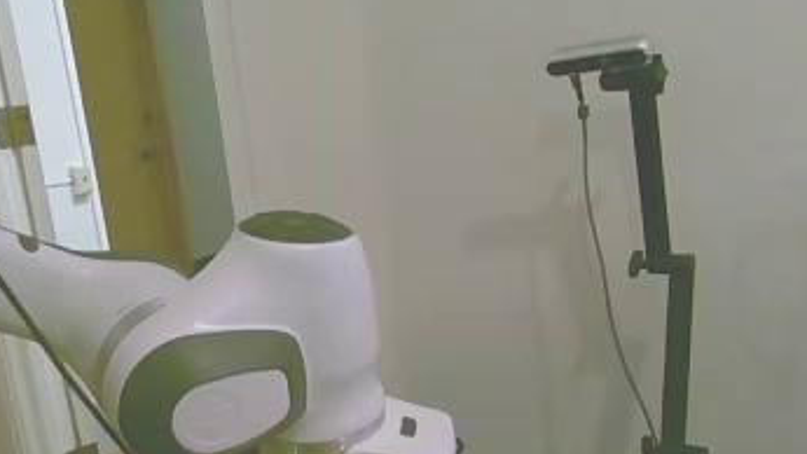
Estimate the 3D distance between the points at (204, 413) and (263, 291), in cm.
7.6
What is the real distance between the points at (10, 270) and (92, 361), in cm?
7.4
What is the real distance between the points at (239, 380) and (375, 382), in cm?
11.2
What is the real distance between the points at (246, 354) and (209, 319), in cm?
2.9
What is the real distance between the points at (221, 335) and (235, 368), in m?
0.021
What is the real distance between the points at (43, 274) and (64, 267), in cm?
1.5
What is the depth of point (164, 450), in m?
0.510
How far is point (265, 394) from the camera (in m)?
0.517
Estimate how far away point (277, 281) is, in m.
0.522
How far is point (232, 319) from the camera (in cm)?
51.6
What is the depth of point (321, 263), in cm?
52.6
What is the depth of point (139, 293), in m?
0.558
